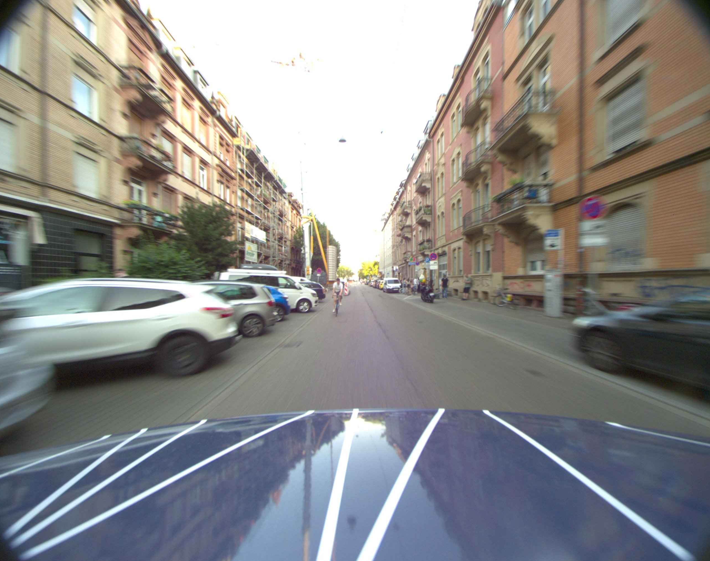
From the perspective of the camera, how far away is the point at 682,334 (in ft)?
9.70

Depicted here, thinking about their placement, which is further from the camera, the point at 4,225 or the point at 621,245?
the point at 4,225

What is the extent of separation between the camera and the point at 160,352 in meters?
4.12

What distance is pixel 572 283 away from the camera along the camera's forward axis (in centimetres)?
882

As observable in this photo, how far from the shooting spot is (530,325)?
846 centimetres

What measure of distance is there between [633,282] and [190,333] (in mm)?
10788

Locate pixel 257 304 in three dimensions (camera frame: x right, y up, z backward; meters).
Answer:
(-2.75, -0.67, -7.22)

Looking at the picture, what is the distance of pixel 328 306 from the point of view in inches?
672

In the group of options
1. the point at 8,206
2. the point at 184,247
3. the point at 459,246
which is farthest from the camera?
the point at 459,246

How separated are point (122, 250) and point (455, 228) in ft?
70.4

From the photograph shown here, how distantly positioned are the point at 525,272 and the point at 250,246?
24.5 metres

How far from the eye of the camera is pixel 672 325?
293 centimetres

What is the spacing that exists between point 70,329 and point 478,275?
16690mm

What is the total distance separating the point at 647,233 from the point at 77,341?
39.7 ft

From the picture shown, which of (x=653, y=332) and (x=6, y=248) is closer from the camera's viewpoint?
(x=653, y=332)

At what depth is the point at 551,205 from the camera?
32.0 feet

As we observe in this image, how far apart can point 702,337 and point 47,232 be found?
697 inches

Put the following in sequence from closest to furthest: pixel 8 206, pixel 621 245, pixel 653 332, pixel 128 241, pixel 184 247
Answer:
1. pixel 653 332
2. pixel 621 245
3. pixel 8 206
4. pixel 128 241
5. pixel 184 247

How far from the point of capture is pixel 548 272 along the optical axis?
9.93 metres

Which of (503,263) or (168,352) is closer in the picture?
(168,352)

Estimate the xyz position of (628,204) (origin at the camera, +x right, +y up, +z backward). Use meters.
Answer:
(7.75, 2.14, -7.11)

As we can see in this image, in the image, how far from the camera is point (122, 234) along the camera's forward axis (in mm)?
13254

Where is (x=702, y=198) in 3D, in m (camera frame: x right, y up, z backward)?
(7.70, 1.82, -5.55)
